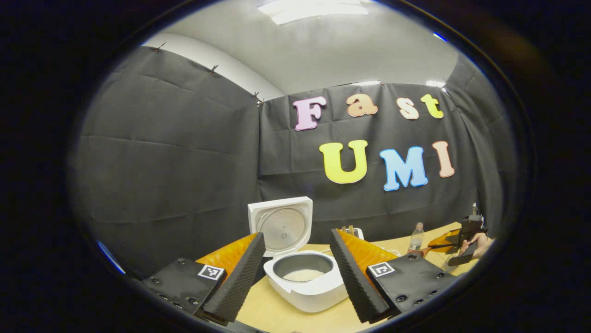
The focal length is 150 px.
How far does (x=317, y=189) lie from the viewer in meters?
1.025

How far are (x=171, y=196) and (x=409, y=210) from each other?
4.714ft

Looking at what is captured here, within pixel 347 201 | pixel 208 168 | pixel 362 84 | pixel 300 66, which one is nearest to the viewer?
pixel 208 168

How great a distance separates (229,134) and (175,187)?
1.926 feet

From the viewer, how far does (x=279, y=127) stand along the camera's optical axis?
1.240 metres

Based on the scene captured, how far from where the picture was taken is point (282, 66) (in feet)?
6.802

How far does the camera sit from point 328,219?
960 millimetres

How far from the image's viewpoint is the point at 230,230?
83.3 centimetres

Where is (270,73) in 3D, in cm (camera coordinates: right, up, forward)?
(-48.7, 204.3, 227.4)

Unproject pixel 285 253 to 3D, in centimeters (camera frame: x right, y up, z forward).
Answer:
(-4.2, -39.0, 49.9)

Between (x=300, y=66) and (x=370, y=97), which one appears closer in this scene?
(x=370, y=97)

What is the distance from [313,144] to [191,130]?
85.7 cm

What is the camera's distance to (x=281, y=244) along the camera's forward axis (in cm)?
49.4

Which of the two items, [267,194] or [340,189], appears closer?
[340,189]

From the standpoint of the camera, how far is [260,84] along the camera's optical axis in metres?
2.281

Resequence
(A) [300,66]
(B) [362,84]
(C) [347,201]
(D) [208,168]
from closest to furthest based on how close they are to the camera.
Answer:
(D) [208,168] < (C) [347,201] < (B) [362,84] < (A) [300,66]

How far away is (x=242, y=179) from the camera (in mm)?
1043

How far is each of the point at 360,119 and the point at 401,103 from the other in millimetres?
451

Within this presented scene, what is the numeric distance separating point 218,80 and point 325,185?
1250mm

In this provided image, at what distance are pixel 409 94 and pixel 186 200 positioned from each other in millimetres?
1881

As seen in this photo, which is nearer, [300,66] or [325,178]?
[325,178]

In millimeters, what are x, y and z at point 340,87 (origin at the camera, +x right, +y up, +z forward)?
(408, 824, 1117)

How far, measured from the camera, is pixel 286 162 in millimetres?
1143
